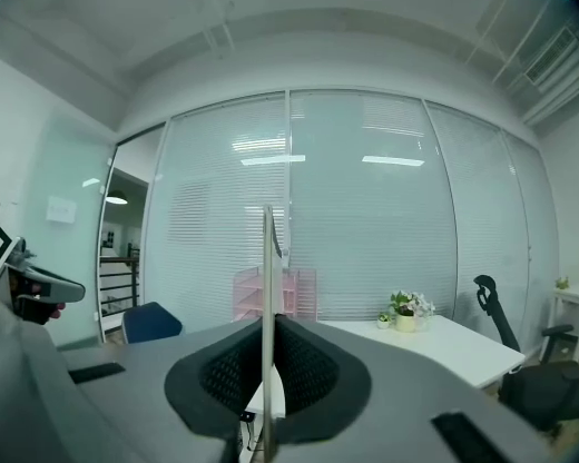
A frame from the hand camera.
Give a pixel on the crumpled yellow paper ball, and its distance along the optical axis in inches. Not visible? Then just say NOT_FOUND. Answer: NOT_FOUND
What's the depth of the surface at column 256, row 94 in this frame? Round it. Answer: around 44 inches
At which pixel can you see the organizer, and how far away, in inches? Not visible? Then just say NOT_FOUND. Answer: column 292, row 291, 22 inches
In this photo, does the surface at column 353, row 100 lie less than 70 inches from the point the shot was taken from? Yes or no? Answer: yes
